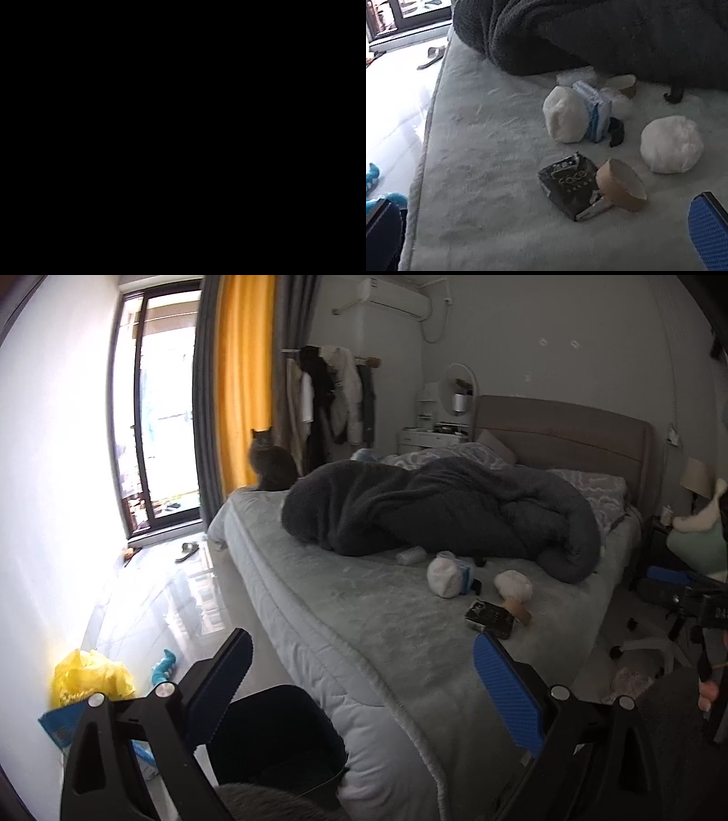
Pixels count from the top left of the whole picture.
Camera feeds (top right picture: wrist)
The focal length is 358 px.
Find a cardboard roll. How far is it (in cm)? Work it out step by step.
Pixel: (623, 185)
Opposite edges: (608, 158), (632, 211)
Span in pixels = √((632 - 608)² + (211 - 158)²) = 58 px
True span ≈ 5.4 cm
Distance from the camera = focal length · true span / span in pixels = 358 · 5.4 / 58 = 33.3 cm
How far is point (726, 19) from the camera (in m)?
0.532
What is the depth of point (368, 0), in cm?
240.8
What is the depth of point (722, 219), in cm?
8.7
